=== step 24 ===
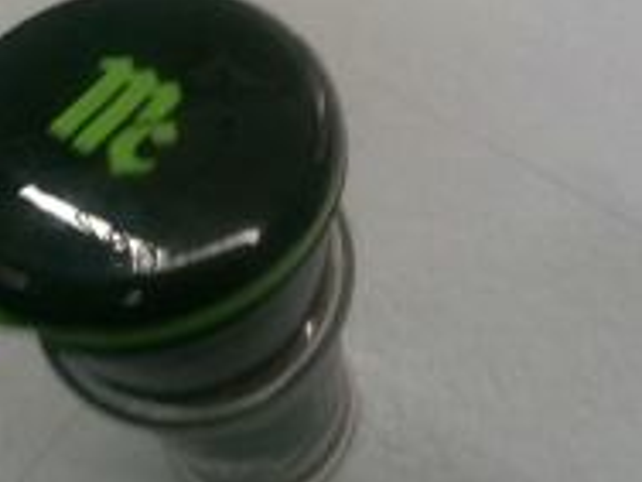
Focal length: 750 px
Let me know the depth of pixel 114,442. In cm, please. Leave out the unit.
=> 16.5
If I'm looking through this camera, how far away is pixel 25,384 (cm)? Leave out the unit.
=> 17.2
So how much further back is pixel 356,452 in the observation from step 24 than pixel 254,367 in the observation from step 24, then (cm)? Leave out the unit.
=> 7.7
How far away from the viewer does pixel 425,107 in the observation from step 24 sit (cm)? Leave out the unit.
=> 20.0
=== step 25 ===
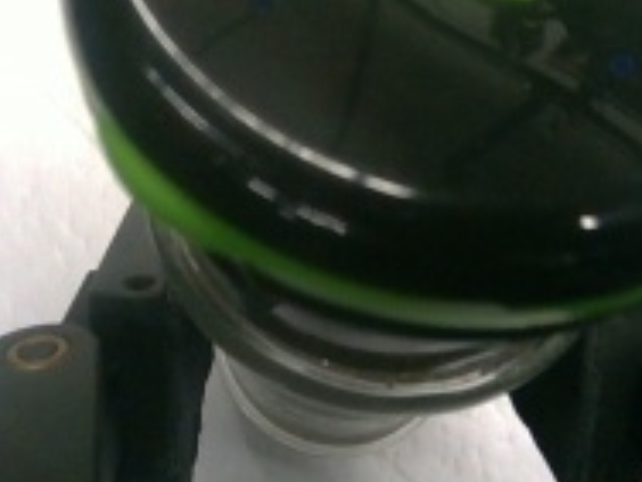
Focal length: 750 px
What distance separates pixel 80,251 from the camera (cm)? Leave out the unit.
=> 15.1
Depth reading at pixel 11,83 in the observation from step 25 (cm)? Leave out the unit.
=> 16.3
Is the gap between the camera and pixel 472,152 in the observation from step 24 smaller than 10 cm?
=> no
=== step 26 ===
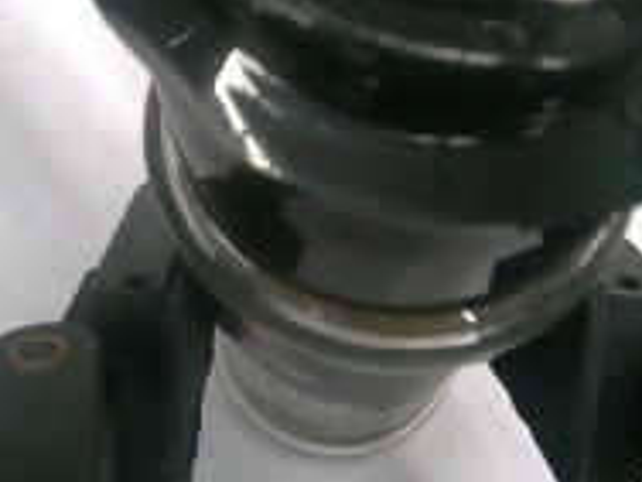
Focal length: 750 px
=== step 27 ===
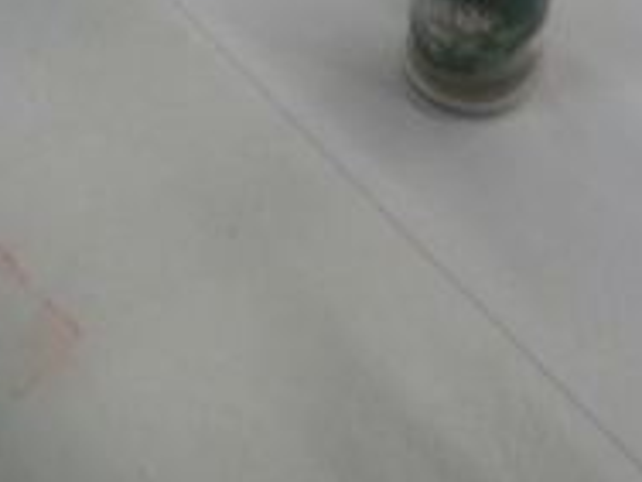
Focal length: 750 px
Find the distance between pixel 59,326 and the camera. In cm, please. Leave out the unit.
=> 20.2
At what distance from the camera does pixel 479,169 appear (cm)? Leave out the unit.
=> 21.4
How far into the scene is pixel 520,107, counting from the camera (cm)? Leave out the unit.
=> 22.3
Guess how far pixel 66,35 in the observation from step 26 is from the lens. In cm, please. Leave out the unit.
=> 15.8
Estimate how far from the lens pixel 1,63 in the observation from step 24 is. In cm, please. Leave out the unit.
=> 7.3
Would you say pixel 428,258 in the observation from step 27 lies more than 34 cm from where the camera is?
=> no
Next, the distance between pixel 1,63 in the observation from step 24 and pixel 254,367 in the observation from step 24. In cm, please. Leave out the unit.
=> 4.2
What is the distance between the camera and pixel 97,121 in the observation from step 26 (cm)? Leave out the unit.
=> 15.0
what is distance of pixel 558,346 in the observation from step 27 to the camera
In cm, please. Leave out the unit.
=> 18.9
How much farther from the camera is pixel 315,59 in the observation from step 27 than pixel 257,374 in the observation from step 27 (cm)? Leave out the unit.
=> 4.6
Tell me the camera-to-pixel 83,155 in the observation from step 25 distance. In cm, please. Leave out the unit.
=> 15.8
